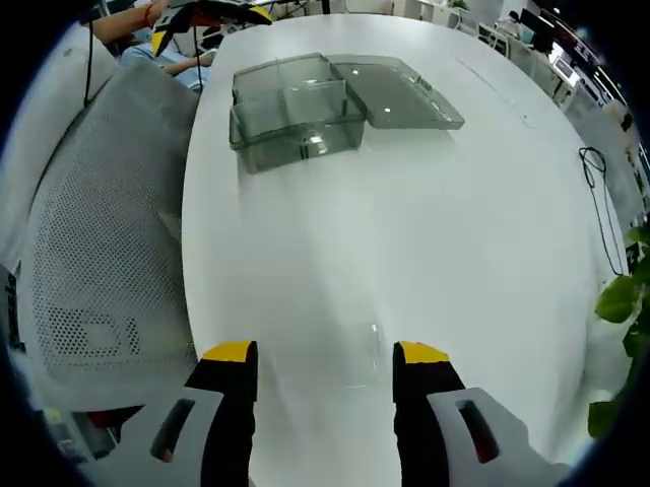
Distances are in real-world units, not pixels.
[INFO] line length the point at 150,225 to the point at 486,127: 43.4 centimetres
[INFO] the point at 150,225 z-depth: 15.9 centimetres
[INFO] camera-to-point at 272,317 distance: 15.0 centimetres
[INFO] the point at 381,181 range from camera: 18.0 centimetres
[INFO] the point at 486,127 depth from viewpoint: 20.7 centimetres
